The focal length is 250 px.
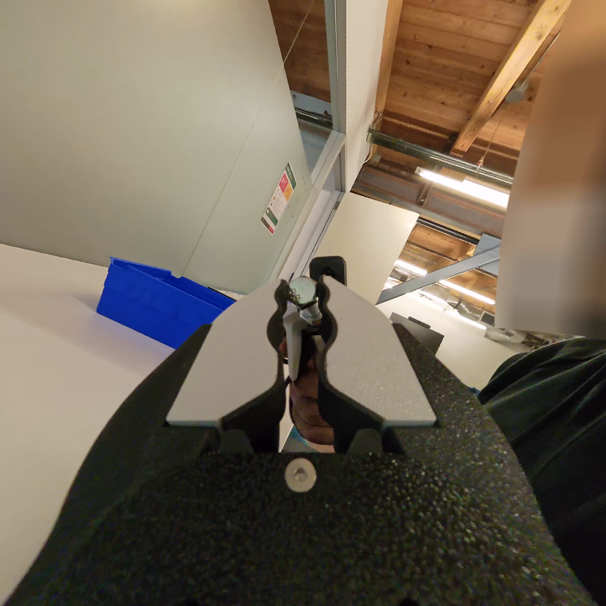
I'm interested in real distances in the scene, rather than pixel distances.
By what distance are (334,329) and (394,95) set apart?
3811mm

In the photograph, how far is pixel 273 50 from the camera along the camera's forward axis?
3.560 ft

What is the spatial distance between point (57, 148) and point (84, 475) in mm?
846

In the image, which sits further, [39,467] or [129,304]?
[129,304]

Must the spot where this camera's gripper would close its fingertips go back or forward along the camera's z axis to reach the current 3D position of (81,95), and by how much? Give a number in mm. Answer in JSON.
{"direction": "forward", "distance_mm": 442}

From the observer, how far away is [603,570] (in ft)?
0.450

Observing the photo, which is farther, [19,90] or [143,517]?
[19,90]

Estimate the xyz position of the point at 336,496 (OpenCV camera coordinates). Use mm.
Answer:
(6, 36, 47)

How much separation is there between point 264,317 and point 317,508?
0.065m

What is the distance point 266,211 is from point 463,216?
9.530 feet

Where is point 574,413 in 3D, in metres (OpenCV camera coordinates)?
(0.220, 0.090, 0.206)

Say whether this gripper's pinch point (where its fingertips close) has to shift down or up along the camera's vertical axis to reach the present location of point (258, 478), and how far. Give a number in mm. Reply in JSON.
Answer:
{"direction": "down", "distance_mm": 44}

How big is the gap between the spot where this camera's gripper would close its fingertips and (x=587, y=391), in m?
0.263

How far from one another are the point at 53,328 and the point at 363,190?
3804 mm

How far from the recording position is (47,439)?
18.9 cm

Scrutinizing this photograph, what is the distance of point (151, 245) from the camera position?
3.096 ft

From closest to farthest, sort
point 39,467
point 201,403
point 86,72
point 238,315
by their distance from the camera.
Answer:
point 201,403 < point 238,315 < point 39,467 < point 86,72

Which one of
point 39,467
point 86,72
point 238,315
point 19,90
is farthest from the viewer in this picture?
point 86,72

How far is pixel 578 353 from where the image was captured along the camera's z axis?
0.885 ft

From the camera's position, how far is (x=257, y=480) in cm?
4.9

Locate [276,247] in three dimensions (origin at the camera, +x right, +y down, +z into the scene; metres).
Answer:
(-0.217, -0.459, 2.096)

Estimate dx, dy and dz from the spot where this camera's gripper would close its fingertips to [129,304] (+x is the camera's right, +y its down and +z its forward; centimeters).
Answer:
(-30.0, 1.2, 29.6)

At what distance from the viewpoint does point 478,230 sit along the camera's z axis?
328.9 cm

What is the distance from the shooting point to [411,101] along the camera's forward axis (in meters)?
2.885

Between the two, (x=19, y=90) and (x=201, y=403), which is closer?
(x=201, y=403)

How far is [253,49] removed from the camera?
987mm

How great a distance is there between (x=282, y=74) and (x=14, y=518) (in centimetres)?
161.0
